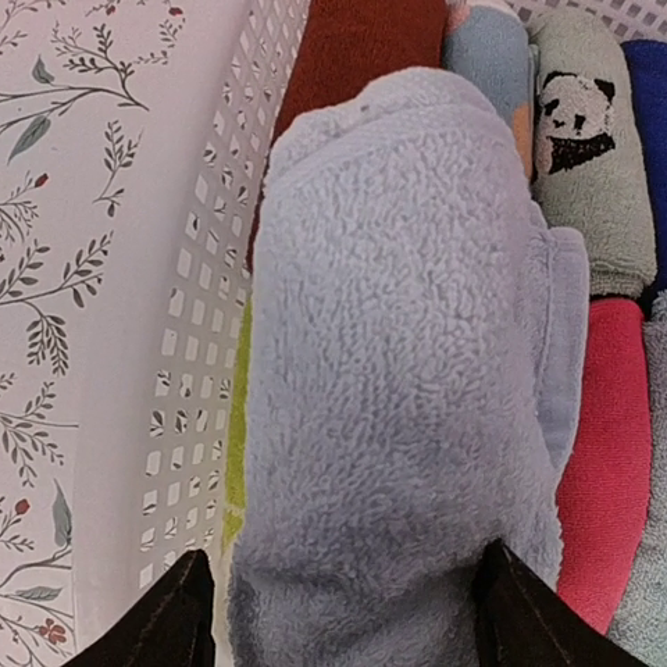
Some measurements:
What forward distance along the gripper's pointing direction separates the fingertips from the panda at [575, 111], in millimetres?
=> 125 mm
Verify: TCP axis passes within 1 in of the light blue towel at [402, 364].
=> no
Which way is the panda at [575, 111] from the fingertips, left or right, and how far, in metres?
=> 0.097 m to the right
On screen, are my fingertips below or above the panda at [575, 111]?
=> below
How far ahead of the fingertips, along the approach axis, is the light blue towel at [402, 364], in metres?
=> 0.010 m
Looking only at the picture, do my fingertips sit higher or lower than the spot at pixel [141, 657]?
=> higher
